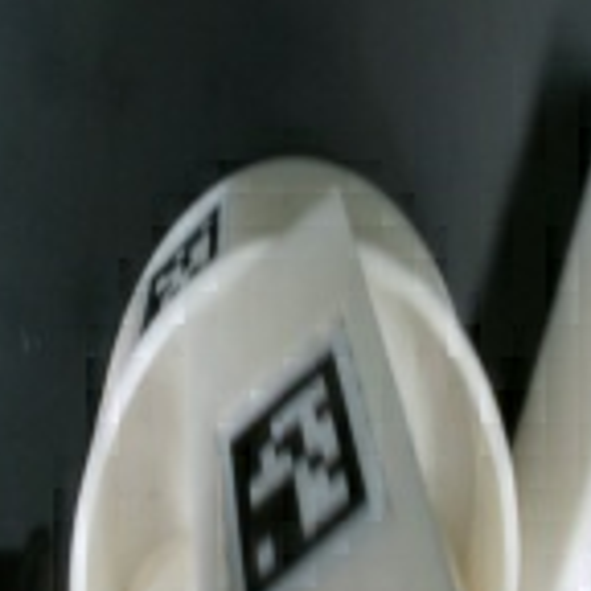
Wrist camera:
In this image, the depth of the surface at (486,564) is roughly 157 millimetres.
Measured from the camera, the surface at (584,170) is 163 millimetres away.
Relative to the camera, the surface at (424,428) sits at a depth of 165 millimetres.
